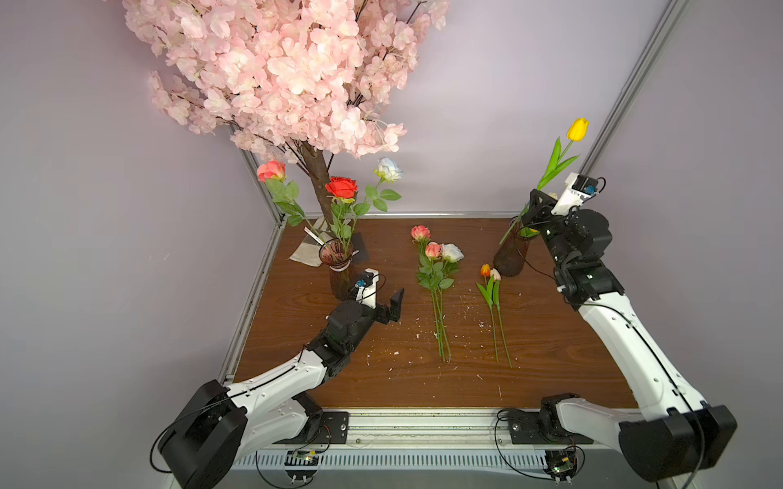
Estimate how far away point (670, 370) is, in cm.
41.4
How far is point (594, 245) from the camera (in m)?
0.494
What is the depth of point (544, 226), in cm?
61.3
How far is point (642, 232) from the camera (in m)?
0.674
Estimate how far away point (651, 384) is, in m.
0.405
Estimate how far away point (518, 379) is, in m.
0.827
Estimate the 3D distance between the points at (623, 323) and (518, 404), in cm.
45.3
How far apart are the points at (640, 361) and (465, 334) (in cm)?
51.6
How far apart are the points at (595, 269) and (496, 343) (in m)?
0.439
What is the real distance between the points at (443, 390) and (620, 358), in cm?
47.8
